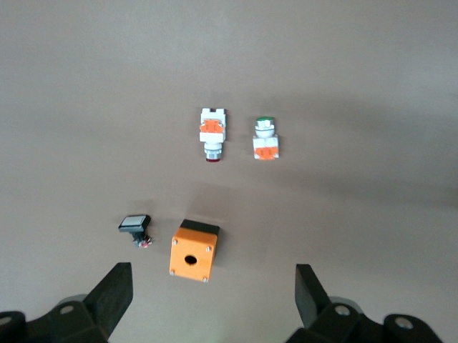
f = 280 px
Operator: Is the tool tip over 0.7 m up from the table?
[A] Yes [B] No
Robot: [B] No
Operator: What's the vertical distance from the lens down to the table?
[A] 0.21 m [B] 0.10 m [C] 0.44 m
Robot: [C] 0.44 m
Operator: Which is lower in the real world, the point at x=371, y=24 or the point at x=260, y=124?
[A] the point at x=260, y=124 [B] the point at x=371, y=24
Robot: [B] the point at x=371, y=24
